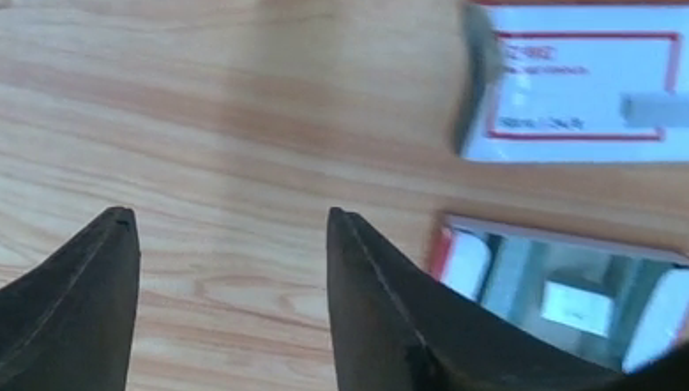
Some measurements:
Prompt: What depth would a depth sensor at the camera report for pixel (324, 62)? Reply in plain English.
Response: Looking through the camera, pixel (324, 62) is about 19.2 centimetres away.

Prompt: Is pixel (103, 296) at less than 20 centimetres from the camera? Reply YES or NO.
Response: YES

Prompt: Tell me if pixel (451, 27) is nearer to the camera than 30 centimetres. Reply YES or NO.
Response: YES

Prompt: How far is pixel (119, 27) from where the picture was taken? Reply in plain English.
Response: The distance from the camera to pixel (119, 27) is 18.3 centimetres.

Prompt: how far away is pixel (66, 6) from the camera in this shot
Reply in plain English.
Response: The z-distance from the camera to pixel (66, 6) is 17.9 centimetres.

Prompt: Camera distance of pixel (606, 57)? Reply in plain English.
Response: By my estimate, pixel (606, 57) is 18.7 centimetres from the camera.

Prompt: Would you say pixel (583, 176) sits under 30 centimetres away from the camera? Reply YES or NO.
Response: YES

